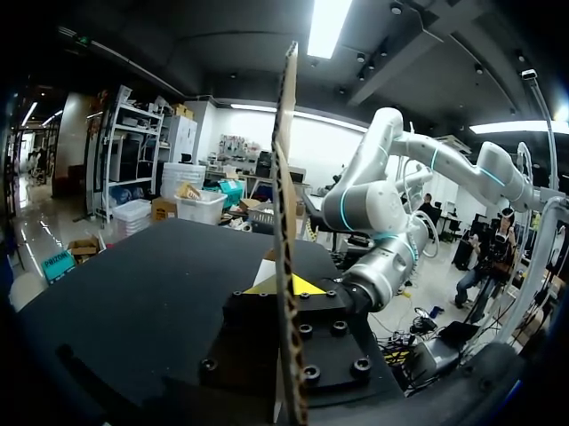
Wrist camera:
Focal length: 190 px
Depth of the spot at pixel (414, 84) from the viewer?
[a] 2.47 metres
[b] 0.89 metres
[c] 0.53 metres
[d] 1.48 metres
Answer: [a]
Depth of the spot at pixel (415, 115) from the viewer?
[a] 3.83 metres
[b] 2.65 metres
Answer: [a]
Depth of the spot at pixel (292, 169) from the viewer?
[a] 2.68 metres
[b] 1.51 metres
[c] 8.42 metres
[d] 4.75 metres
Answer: [d]
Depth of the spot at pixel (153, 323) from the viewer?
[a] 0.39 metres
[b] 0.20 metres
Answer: [b]
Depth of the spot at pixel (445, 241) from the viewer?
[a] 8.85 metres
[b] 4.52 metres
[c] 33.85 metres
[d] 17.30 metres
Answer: [b]
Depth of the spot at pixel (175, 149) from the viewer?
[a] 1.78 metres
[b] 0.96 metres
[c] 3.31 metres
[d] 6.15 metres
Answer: [c]
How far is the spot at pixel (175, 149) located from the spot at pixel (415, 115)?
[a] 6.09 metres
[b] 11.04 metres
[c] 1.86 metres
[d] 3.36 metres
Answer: [a]
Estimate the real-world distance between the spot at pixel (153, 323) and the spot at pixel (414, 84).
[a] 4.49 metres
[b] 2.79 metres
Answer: [a]
